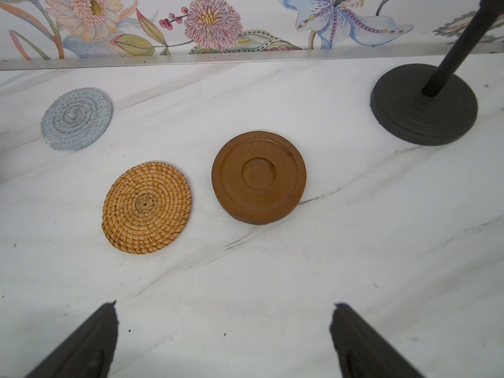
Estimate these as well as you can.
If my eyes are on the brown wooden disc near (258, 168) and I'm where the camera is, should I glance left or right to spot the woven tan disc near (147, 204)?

left

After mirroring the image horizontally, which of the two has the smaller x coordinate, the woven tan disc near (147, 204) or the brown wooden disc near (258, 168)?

the brown wooden disc

